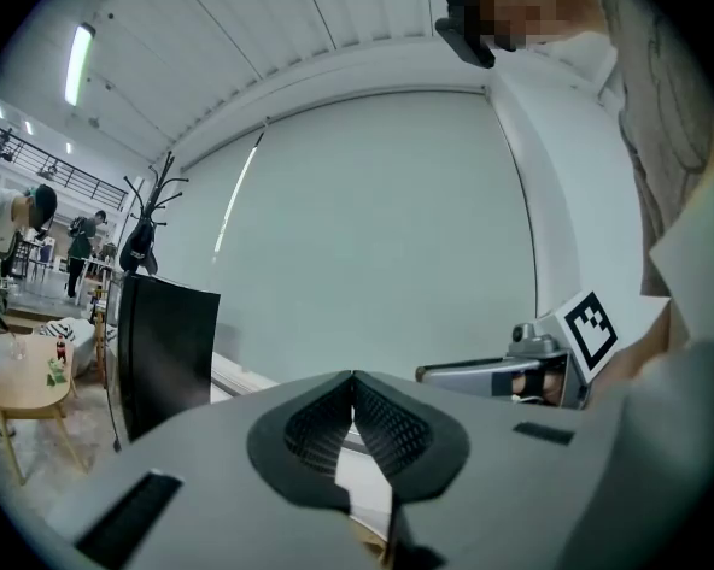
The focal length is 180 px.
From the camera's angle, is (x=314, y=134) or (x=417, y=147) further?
(x=314, y=134)

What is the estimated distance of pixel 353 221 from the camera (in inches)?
31.93

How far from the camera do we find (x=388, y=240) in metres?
0.75

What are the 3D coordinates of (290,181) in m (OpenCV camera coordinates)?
(-0.405, -0.632, 0.975)

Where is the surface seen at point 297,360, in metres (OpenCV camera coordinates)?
(-0.269, 0.346, 0.765)

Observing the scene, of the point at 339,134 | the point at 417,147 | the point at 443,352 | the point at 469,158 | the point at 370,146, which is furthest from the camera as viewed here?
the point at 339,134

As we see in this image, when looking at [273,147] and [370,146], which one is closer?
[370,146]

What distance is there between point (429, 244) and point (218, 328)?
1.24 m

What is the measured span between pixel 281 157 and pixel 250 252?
716 millimetres

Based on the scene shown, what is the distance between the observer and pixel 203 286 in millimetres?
1040

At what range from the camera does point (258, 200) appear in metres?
1.02

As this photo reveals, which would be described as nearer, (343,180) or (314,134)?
(343,180)

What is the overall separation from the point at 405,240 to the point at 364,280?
24.0 centimetres

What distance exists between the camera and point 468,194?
693 mm

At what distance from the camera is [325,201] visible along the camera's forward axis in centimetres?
87.4

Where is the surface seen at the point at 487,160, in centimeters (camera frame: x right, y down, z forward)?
(65.7, -62.0, 68.9)

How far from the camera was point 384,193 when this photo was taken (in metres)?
0.80

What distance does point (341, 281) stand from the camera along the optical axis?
30.49 inches

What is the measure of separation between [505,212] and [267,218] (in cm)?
122.7

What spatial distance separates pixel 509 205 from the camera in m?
0.64

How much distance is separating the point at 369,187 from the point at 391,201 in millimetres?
143

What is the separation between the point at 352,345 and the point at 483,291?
0.56 meters

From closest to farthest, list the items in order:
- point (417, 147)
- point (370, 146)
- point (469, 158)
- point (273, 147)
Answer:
1. point (469, 158)
2. point (417, 147)
3. point (370, 146)
4. point (273, 147)
